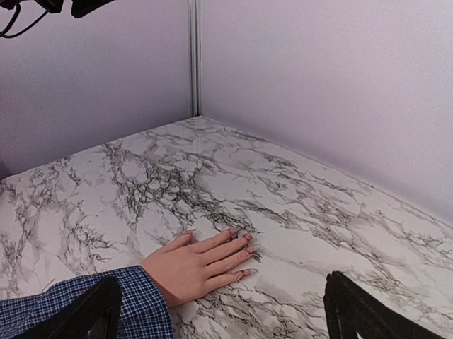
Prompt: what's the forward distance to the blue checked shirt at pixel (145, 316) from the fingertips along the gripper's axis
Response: ~0.050 m

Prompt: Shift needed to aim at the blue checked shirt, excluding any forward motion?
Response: left 0.071 m, down 0.121 m

